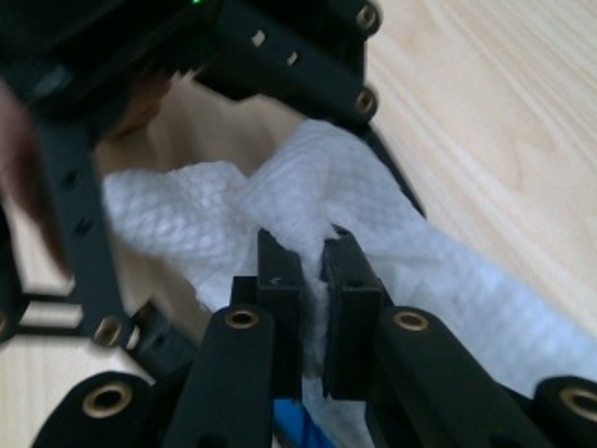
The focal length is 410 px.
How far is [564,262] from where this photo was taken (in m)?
0.140

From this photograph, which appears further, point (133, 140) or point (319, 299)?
point (133, 140)

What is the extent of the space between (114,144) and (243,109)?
0.057 m

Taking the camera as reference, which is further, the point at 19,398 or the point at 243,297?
the point at 19,398

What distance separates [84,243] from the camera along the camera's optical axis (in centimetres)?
7.9

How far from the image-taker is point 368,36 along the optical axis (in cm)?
11.4

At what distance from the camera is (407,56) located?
0.184 meters

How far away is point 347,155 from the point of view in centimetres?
9.4

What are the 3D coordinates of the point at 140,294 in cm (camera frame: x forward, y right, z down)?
(13.6, -5.5, 2.4)

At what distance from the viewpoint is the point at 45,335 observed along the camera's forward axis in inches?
3.08

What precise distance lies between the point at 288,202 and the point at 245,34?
0.127 ft

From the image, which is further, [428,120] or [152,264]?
[428,120]

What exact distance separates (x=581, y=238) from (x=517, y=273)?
0.087ft

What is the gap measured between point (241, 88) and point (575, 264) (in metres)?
0.120

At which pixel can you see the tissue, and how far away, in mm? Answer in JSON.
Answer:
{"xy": [396, 213], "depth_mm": 102}

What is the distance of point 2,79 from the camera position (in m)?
0.067

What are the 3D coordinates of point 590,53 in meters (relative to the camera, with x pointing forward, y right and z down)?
(0.182, 0.122, -0.072)

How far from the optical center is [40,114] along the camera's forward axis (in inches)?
2.81
